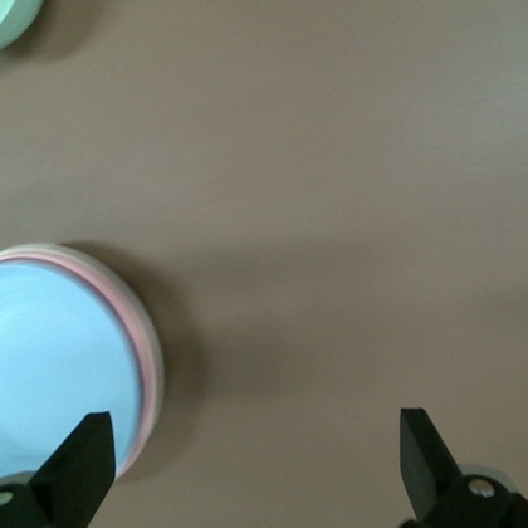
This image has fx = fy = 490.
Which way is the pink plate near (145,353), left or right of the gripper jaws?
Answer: left
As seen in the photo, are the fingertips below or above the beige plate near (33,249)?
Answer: below
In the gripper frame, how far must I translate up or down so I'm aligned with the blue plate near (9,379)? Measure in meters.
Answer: down 0.067 m
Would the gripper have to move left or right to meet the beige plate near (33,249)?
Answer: left
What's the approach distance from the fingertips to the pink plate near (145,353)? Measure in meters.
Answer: around 0.185 m
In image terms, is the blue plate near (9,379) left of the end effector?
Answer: yes
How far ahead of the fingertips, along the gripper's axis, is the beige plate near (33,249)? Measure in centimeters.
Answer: around 21.4 cm
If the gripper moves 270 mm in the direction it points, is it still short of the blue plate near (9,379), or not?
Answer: no
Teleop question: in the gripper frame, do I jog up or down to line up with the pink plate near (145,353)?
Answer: down
